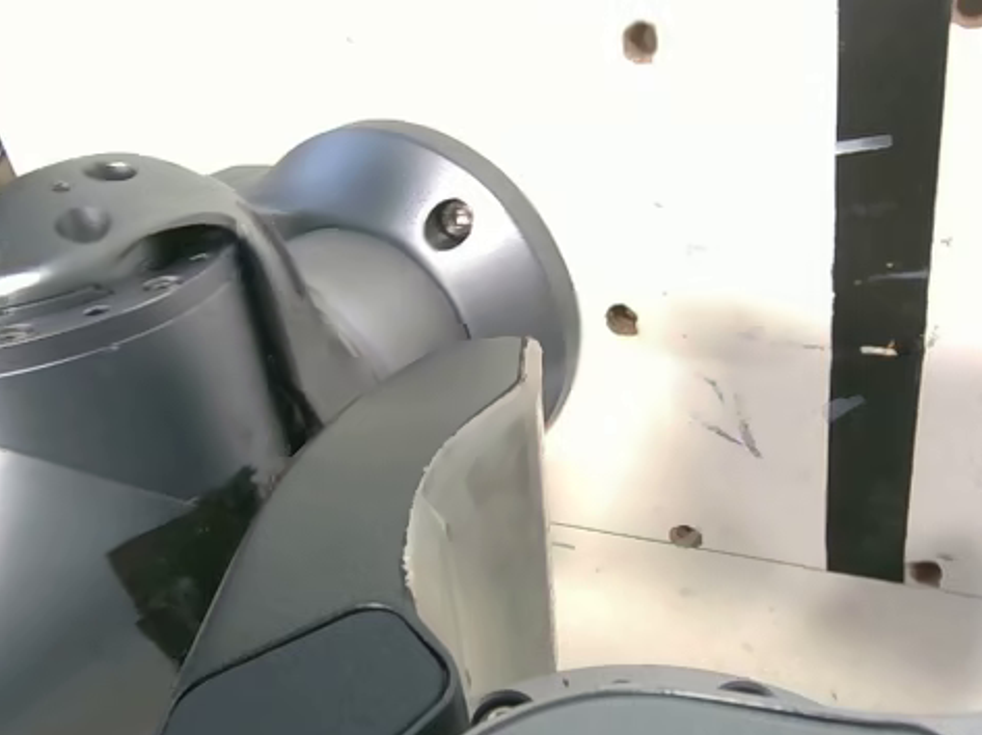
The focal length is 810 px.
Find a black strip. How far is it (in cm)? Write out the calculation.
Location: (891, 258)
Endpoints: (834, 256), (931, 264)
Span in pixels = sqrt((931 - 834)^2 + (264 - 256)^2) = 97 px
Actual span ≈ 2.0 cm
Depth = focal length * actual span / span in pixels = 810 * 2.0 / 97 = 16.7 cm
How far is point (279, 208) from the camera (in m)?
0.213
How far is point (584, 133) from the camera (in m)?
0.193
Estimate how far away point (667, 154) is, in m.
0.187
